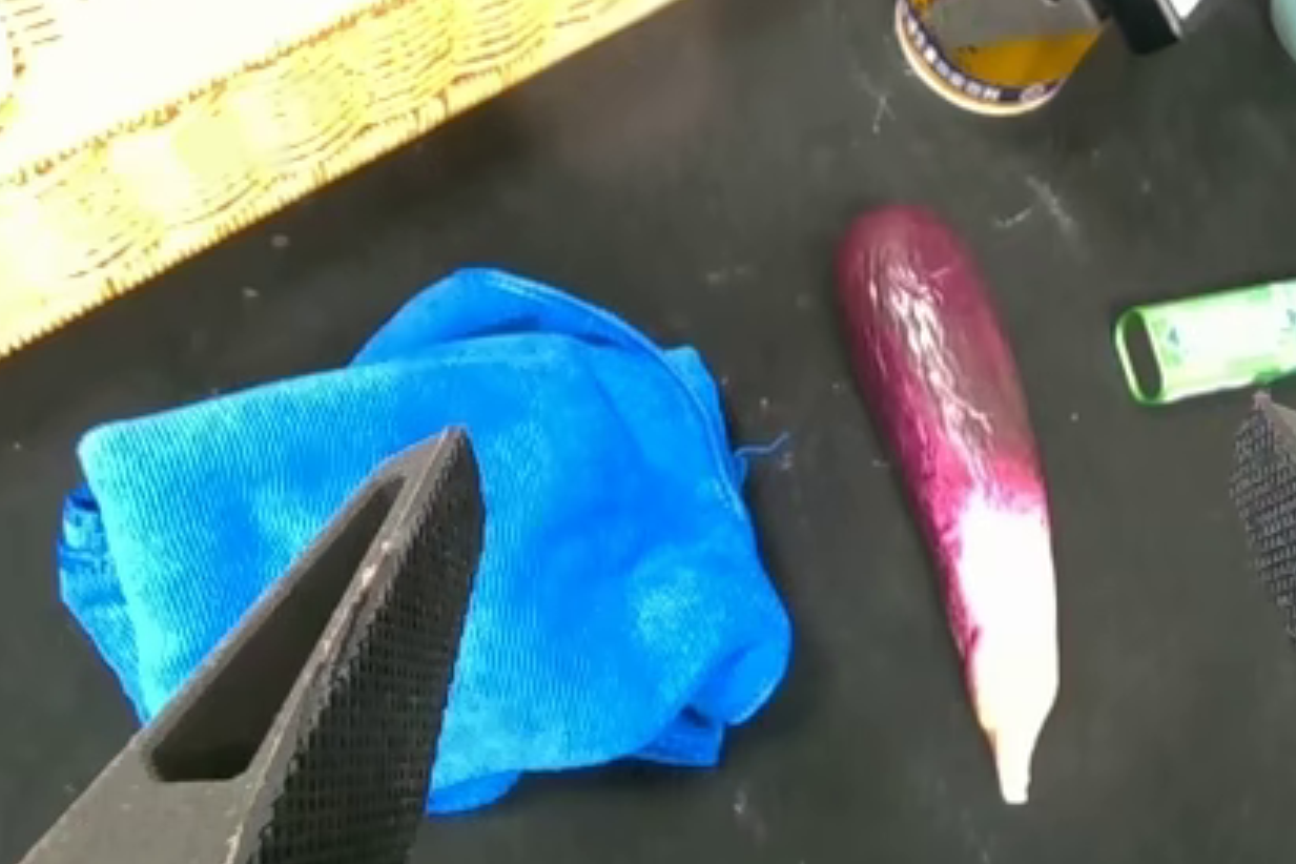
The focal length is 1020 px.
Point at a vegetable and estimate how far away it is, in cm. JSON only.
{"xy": [931, 357], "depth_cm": 28.3}
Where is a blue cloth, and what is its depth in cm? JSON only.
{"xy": [622, 657], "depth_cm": 23.5}
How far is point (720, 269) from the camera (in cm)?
31.5
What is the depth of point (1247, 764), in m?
0.308
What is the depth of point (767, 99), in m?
0.334
